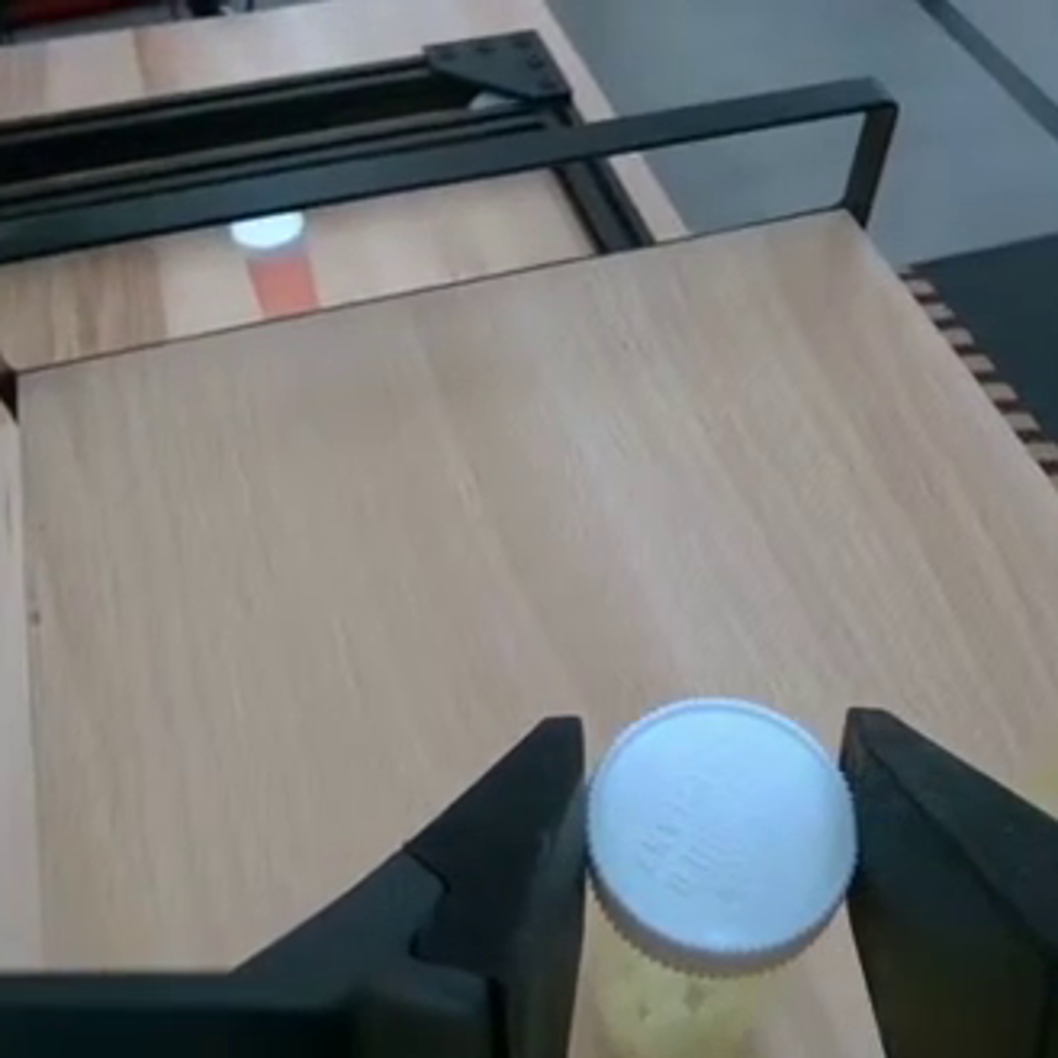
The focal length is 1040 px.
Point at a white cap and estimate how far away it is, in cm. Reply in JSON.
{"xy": [721, 805], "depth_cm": 9.9}
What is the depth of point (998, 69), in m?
2.309
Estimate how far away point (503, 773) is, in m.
0.089
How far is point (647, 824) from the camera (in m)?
0.099
